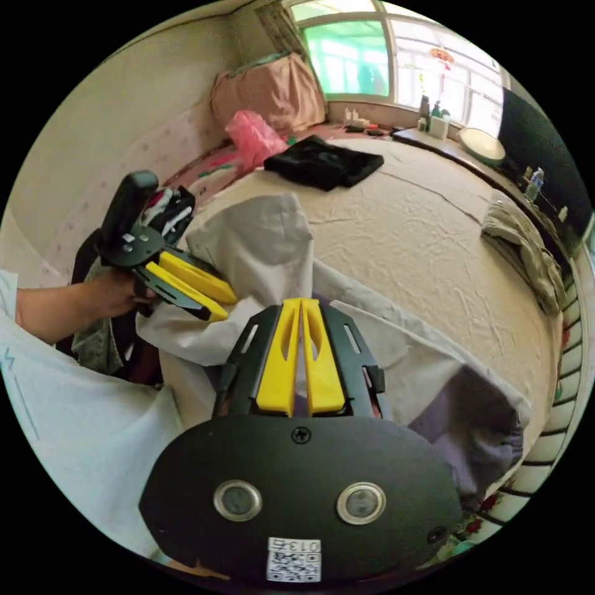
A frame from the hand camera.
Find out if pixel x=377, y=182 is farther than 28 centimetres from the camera Yes
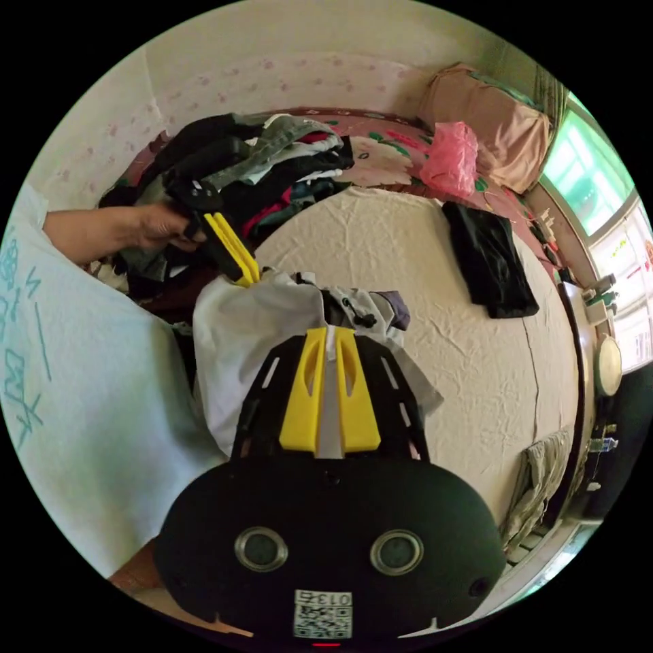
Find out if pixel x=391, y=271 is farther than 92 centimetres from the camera No
